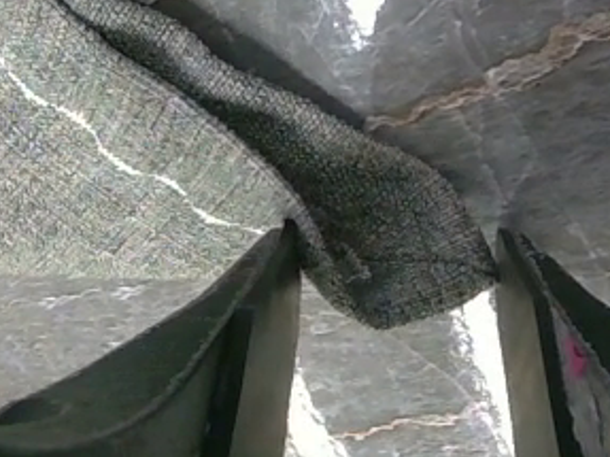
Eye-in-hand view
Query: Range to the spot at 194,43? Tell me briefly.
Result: Depth: 144 mm.
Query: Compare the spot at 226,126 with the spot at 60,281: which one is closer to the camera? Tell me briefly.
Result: The spot at 226,126 sits closer.
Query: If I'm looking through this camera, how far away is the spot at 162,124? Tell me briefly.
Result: Estimated at 153 mm.
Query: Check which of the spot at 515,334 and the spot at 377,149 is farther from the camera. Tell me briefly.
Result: It's the spot at 377,149.
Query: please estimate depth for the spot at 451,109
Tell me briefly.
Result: It's about 137 mm away.
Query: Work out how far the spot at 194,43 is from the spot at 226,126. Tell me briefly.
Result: Close to 16 mm.
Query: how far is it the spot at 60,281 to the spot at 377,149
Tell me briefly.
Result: 90 mm
